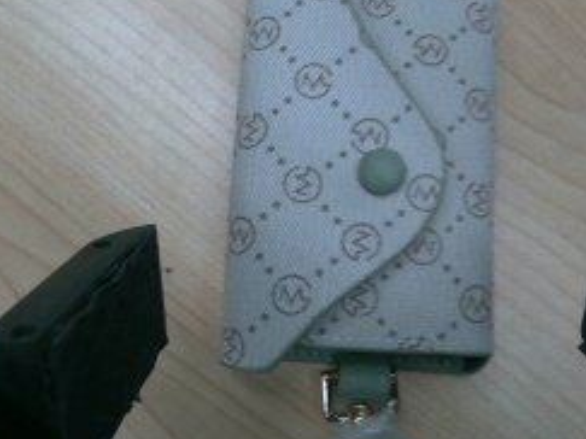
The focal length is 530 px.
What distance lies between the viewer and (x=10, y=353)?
0.207 feet

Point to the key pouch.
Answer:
(362, 155)

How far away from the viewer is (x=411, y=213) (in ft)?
0.365

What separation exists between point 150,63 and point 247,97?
0.038 meters

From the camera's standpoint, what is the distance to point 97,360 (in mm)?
74

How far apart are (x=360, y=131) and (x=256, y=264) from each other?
0.121 feet

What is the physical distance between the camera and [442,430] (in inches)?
5.15

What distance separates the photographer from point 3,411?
0.215 ft

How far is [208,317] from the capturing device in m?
0.134

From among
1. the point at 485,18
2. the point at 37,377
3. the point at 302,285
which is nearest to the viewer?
the point at 37,377

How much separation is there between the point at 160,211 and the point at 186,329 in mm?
31

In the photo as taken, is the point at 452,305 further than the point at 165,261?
No

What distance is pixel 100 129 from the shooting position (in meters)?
0.141

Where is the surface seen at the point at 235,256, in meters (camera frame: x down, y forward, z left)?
(0.008, 0.116, 0.012)

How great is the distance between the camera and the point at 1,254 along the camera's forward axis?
0.447ft

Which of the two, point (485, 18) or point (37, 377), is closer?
point (37, 377)

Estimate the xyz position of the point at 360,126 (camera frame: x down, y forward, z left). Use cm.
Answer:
(-2.1, 11.5, -1.5)

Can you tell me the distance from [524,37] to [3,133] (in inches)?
5.71
